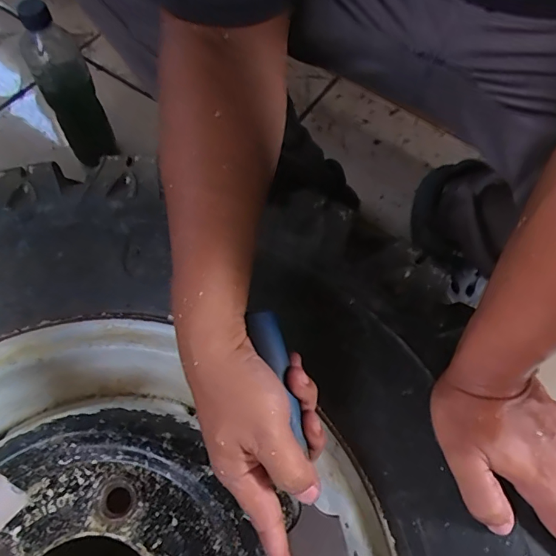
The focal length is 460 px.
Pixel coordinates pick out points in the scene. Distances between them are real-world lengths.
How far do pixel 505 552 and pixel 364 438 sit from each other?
4.39 inches

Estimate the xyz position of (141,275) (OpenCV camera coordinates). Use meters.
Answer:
(-0.118, -0.002, 0.391)

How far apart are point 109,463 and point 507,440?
0.296 m

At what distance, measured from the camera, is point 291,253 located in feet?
1.267

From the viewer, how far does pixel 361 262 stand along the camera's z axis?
0.400 metres

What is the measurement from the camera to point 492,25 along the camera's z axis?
1.103ft

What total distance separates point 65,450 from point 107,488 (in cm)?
4.4

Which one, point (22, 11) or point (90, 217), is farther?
point (22, 11)

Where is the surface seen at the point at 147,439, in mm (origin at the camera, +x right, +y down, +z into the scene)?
(-103, 128, 359)

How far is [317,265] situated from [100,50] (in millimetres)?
702

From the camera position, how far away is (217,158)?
287 millimetres

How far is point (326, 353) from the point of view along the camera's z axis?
354mm

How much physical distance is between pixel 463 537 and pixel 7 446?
346 mm

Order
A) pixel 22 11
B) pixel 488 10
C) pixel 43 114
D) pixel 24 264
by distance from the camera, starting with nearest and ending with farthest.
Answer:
pixel 488 10 → pixel 24 264 → pixel 22 11 → pixel 43 114

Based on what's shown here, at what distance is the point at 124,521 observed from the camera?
0.347m

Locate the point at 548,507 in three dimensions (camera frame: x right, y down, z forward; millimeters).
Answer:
(172, 146, 293)

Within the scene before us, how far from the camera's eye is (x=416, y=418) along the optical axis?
13.39 inches

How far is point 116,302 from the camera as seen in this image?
38.9cm

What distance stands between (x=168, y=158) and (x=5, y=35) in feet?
2.842

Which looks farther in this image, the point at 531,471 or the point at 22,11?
the point at 22,11

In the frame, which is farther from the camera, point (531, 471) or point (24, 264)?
point (24, 264)

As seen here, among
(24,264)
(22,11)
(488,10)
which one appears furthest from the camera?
(22,11)

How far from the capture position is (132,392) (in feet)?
1.369
